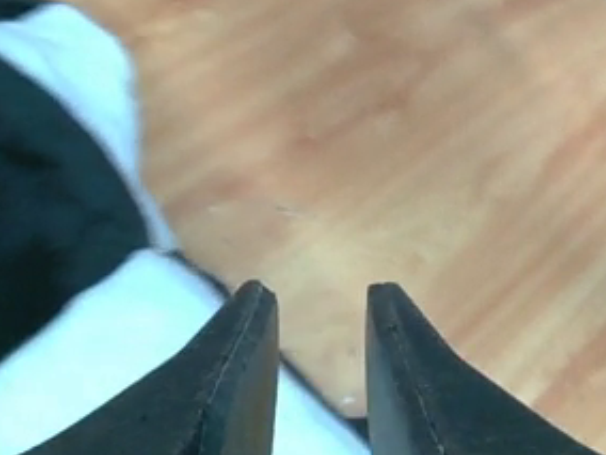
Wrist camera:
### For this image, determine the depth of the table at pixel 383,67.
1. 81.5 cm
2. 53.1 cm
2. 53.1 cm

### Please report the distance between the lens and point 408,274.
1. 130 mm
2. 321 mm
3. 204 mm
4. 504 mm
4. 504 mm

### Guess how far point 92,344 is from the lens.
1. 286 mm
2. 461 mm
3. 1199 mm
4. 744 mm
1. 286 mm

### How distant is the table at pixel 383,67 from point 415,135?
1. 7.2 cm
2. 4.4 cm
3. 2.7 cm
2. 4.4 cm

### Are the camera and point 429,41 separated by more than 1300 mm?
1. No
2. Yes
1. No

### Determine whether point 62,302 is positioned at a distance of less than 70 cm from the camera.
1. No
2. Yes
2. Yes

